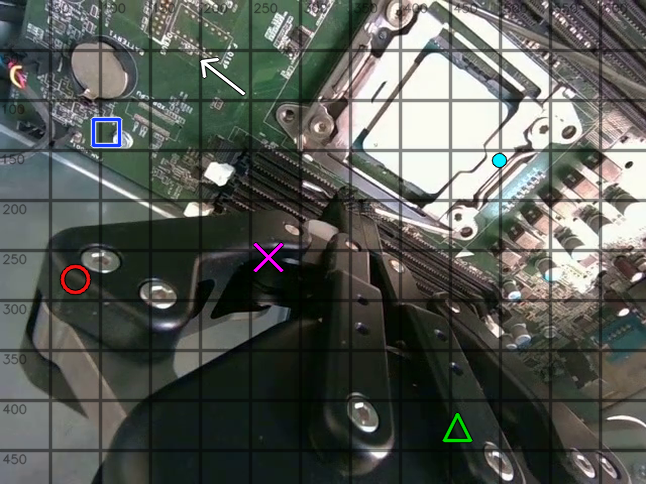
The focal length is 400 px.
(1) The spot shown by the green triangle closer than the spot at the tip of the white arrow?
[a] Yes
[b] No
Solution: [a] Yes
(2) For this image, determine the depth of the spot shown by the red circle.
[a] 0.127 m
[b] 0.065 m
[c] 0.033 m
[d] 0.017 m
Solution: [b] 0.065 m
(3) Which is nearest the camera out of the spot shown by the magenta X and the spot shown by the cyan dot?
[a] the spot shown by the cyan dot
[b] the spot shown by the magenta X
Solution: [b] the spot shown by the magenta X
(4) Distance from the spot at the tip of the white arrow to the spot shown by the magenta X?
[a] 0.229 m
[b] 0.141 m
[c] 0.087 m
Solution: [c] 0.087 m
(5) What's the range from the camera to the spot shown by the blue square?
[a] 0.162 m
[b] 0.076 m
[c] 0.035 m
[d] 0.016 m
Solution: [a] 0.162 m
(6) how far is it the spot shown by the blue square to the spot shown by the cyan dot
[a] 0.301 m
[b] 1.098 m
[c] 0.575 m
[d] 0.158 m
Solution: [d] 0.158 m
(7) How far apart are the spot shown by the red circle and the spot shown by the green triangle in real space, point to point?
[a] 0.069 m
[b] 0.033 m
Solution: [a] 0.069 m
